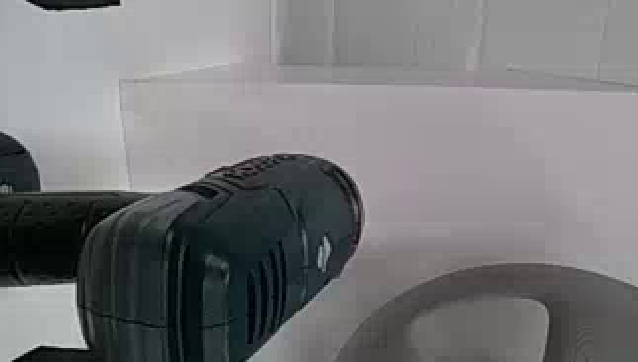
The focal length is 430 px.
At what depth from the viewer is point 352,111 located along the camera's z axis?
0.980 feet

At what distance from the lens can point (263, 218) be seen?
0.10 meters

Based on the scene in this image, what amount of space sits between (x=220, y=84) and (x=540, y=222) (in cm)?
25.3

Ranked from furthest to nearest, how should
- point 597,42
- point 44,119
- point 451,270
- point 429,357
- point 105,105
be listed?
point 597,42, point 451,270, point 105,105, point 429,357, point 44,119

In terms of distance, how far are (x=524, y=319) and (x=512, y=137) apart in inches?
5.80

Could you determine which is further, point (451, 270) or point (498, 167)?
point (451, 270)

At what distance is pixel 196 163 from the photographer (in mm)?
320

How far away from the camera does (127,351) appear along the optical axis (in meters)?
0.09

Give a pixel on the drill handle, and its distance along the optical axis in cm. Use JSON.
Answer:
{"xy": [50, 238], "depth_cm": 12.7}

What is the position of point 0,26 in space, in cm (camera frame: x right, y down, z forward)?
(-15.6, -7.6, 21.2)

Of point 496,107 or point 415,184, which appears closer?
point 496,107

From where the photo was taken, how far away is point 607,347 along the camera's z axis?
229mm

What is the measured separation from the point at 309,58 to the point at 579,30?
0.53 metres

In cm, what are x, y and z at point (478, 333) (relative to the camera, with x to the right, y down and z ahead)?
(12.9, 12.2, 33.9)

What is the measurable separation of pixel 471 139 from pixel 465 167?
2.0 centimetres

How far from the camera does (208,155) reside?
317 mm

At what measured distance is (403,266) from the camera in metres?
0.33

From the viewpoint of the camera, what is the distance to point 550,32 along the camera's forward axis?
80.4 centimetres
